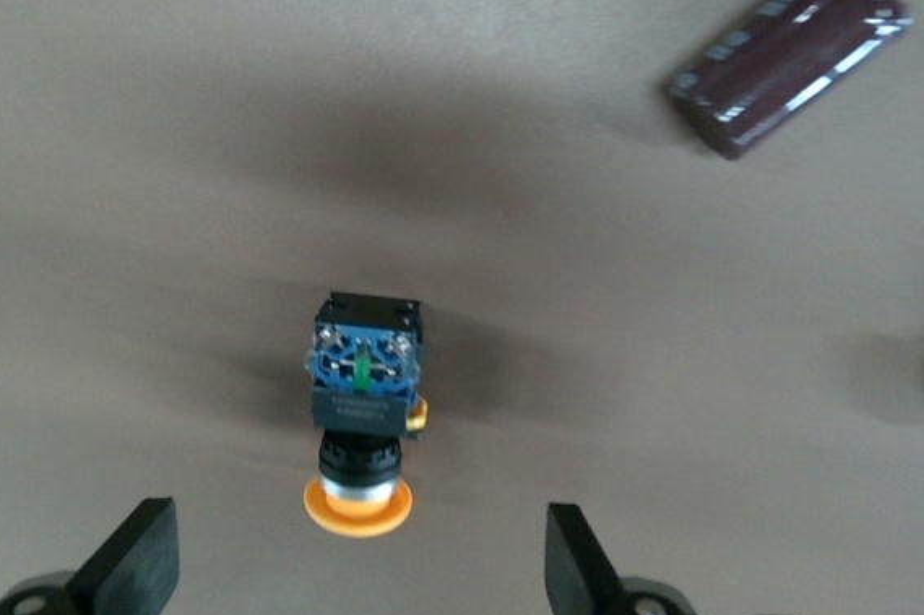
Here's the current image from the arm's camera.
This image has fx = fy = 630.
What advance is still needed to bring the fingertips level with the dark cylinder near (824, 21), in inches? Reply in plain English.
The forward distance from the fingertips along the approach axis to the dark cylinder near (824, 21) is 0.4 in.
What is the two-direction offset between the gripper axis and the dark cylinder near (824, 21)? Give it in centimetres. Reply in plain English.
In the tool frame, pointing the fingers straight at the dark cylinder near (824, 21) calls for a shift of 11.8 cm to the right and 12.8 cm up.
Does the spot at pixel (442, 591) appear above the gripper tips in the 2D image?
No.
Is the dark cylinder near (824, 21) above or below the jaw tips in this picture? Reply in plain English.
In the picture, the dark cylinder near (824, 21) is above the jaw tips.
